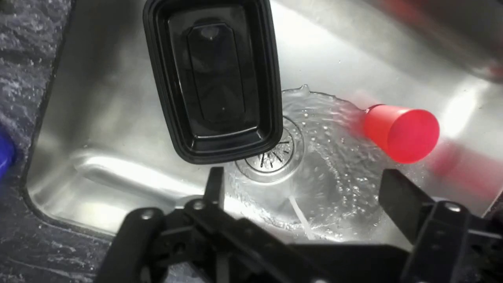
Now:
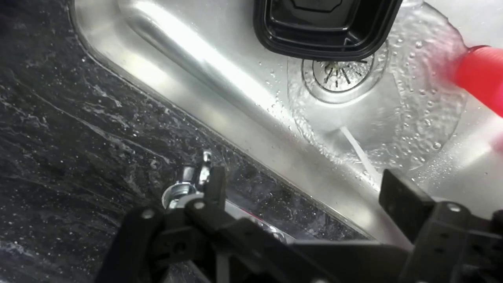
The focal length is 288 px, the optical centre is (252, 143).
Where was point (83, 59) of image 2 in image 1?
[39, 226]
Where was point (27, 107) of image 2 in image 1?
[7, 270]
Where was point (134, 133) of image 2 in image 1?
[91, 267]
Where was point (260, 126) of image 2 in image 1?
hidden
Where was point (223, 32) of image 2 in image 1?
[161, 157]
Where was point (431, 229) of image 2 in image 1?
on the gripper
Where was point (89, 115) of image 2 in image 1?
[53, 263]
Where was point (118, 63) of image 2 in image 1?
[69, 218]
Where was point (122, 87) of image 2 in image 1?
[72, 237]
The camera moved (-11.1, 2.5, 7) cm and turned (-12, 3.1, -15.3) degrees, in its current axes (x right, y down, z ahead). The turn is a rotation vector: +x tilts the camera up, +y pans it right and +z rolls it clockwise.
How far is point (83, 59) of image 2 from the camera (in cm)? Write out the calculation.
In image 1: (39, 226)
Lens distortion: small
With the camera's turn undone = (39, 226) rotated by (12, -3.1, 15.3) degrees = (11, 105)
Shift in x = 11 - 83 = -72 px
Pixels from centre = 11 - 252 = -241 px
Depth = (focal length * move right - pixels from centre * move ahead) / shift = (288 * (-11.1) - (-241) * 7) / (-72) = (-3196.8 - (-1687)) / (-72) = -1509.8 / (-72) = 21.0 cm
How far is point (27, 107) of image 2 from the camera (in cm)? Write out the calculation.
In image 1: (7, 270)
Lens distortion: small
With the camera's turn undone = (7, 270) rotated by (12, -3.1, 15.3) degrees = (-27, 139)
Shift in x = -27 - 27 = -54 px
Pixels from centre = -27 - 252 = -279 px
Depth = (focal length * move right - pixels from centre * move ahead) / shift = (288 * (-11.1) - (-279) * 7) / (-54) = (-3196.8 - (-1953)) / (-54) = -1243.8 / (-54) = 23.0 cm
